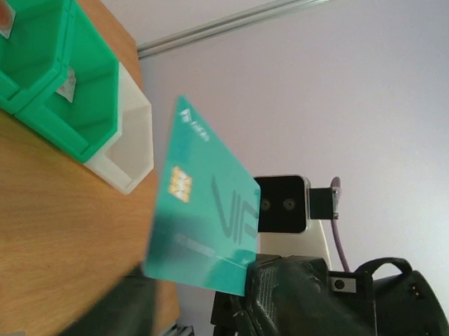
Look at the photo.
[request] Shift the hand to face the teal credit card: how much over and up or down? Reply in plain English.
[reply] Lining up the fingers on the teal credit card means moving them 0.5 centimetres left and 0.2 centimetres up.
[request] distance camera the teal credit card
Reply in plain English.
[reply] The picture puts the teal credit card at a depth of 10.7 centimetres.
